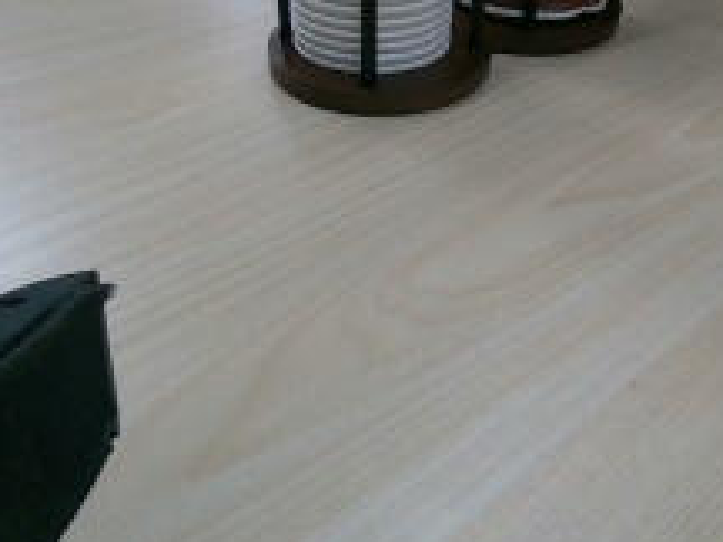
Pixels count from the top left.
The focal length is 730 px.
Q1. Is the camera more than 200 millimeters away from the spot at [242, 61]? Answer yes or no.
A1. yes

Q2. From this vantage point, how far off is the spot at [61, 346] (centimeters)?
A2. It's roughly 8.0 centimeters from the lens.

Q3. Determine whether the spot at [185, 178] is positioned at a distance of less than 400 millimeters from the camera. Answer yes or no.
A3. yes

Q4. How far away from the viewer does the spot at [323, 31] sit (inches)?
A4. Approximately 12.3 inches.

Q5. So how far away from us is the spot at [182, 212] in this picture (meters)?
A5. 0.263 meters or so.

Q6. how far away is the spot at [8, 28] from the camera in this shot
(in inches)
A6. Roughly 15.2 inches.

